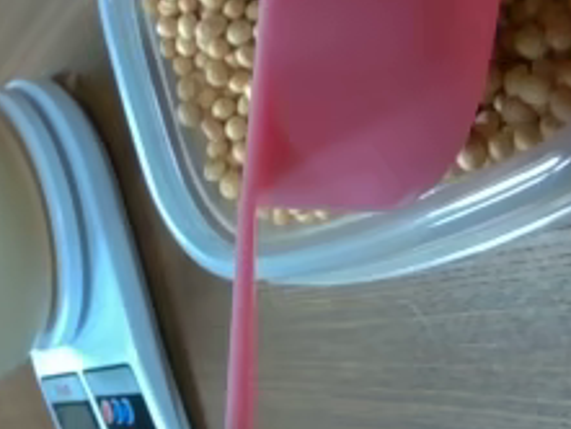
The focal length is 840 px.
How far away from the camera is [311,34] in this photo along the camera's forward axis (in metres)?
0.11

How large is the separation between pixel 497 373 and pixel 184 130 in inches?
4.34

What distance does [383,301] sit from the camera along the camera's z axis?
272 millimetres

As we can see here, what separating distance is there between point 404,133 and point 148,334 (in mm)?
292

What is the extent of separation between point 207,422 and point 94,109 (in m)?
0.16

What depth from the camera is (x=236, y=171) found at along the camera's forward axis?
8.44 inches

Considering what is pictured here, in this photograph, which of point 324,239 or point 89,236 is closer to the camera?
point 324,239

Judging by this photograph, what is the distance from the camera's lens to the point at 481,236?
0.15 m

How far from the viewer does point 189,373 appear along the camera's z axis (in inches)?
15.32

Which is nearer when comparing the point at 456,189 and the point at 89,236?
the point at 456,189

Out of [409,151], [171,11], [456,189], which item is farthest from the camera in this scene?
[171,11]

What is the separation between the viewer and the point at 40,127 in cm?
39.6

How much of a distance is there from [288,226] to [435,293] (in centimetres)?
7.4

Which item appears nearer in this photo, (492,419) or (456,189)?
(456,189)

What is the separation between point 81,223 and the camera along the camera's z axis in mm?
396

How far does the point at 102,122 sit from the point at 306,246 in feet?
0.83

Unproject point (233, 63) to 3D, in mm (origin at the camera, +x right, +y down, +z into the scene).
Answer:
(-13, -38, 207)

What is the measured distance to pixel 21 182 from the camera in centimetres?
38.2

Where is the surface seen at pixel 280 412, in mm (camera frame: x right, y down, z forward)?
(-3, 78, 335)

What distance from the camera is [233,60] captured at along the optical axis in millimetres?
207

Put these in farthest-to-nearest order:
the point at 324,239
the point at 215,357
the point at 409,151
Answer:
1. the point at 215,357
2. the point at 324,239
3. the point at 409,151

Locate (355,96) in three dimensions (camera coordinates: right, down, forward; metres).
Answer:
(0.009, -0.016, 0.113)

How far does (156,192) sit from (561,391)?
118 mm
